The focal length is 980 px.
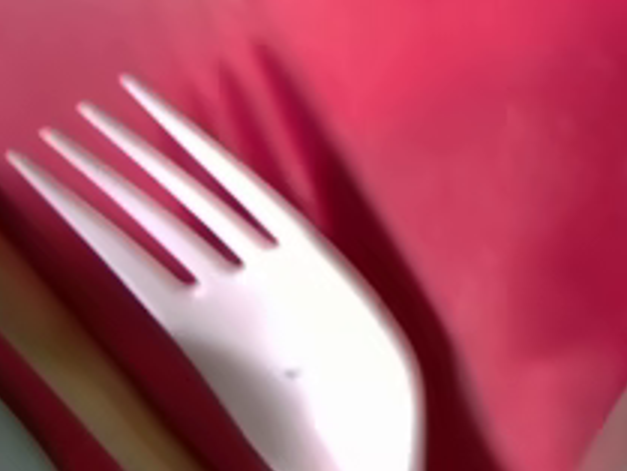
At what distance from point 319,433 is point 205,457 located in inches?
0.84

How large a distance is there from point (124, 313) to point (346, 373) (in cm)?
3.1

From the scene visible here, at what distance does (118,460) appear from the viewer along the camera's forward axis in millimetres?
132

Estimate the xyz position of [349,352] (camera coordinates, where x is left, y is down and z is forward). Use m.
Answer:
(-0.005, 0.013, 0.111)

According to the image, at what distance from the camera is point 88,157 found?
11.8 centimetres

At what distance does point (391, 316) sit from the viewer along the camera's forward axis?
0.112 m

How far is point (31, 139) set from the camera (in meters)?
0.121

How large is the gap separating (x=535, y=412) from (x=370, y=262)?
26 millimetres

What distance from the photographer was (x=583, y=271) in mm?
103

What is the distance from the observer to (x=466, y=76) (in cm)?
9.8

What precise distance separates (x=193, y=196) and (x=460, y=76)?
0.033 meters

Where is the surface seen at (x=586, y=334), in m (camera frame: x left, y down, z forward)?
(-0.031, 0.011, 0.106)

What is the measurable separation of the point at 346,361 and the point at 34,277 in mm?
42

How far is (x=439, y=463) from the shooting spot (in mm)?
120

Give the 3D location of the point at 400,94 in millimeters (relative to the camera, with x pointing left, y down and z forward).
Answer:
(-9, -15, 102)

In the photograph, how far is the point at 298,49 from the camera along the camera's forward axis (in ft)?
0.342

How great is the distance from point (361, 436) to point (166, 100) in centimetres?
4.4

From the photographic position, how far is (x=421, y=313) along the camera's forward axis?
112 millimetres
